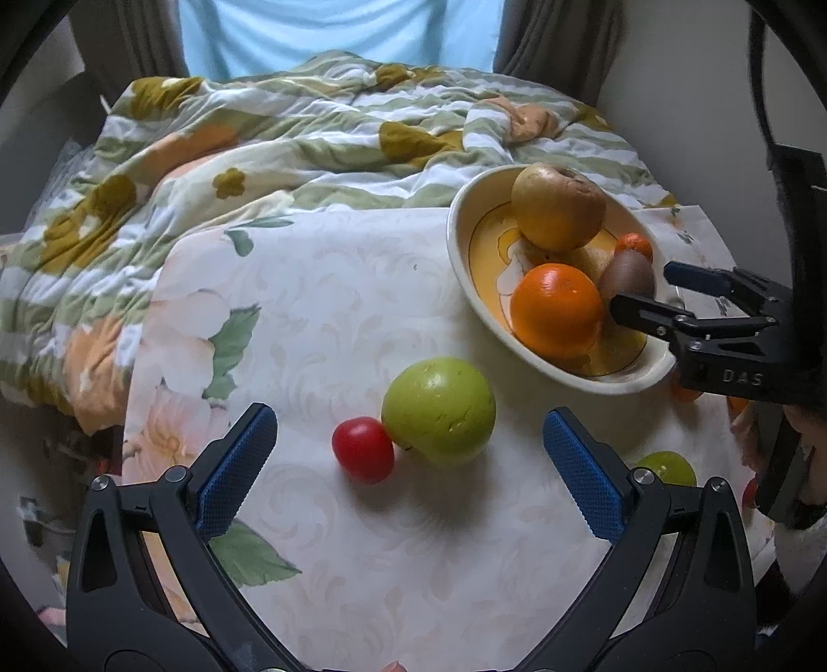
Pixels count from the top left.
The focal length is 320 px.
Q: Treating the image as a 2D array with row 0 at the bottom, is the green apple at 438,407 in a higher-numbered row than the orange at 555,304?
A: no
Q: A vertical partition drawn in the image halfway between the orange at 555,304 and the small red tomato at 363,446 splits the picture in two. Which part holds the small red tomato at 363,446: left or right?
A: left
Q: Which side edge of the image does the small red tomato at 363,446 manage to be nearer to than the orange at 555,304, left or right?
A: left
